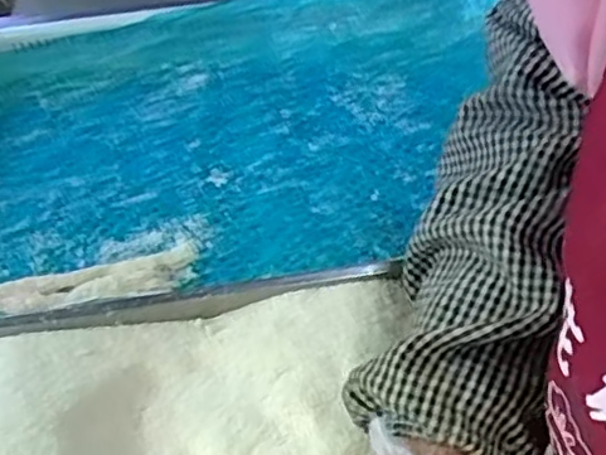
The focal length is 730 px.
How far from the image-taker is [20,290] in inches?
23.28

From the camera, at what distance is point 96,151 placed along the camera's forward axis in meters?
0.710

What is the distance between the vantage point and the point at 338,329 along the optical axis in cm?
48.8

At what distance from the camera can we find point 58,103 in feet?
2.510

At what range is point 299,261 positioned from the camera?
614 mm

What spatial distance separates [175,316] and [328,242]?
164mm

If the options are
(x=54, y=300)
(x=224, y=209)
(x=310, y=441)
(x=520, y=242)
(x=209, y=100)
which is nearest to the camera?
(x=520, y=242)

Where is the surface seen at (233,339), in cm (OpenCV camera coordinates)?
(-4.8, 7.8, 50.2)

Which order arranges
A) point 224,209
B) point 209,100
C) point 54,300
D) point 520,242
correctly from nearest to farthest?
point 520,242 → point 54,300 → point 224,209 → point 209,100

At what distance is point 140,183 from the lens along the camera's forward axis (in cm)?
67.6

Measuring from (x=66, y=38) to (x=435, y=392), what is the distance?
0.628 m

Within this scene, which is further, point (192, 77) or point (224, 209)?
point (192, 77)

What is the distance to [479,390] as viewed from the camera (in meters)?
0.299

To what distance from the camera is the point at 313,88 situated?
767 mm

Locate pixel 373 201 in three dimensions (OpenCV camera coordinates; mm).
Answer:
(64, -23, 655)

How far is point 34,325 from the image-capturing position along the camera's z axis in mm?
502

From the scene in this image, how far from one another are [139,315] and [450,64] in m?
0.444

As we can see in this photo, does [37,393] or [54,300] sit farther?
[54,300]

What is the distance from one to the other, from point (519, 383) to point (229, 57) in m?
0.569

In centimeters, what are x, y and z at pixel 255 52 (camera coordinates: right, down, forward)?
(-4.9, -18.4, 79.0)

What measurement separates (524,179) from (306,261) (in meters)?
0.302

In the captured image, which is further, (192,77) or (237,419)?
(192,77)

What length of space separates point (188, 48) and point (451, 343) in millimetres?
575
